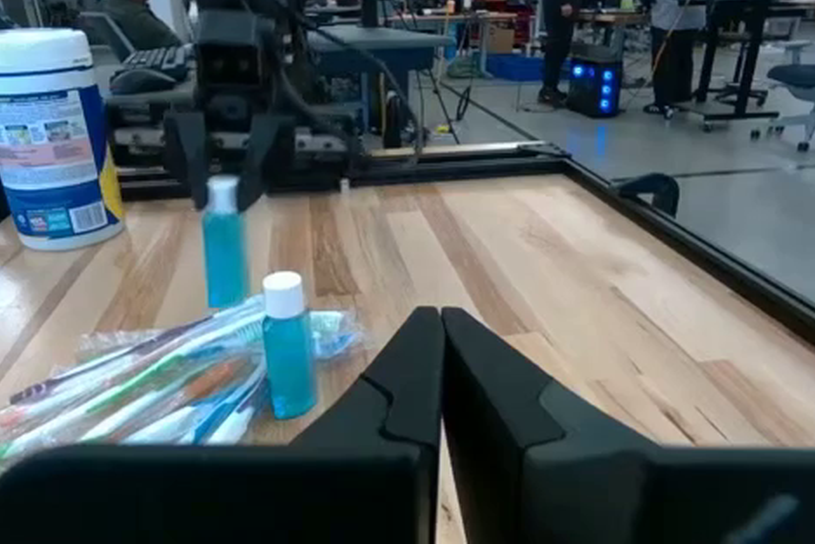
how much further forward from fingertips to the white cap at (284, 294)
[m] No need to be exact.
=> 0.20 meters
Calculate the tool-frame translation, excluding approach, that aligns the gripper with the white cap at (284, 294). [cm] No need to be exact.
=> left 7 centimeters / down 9 centimeters
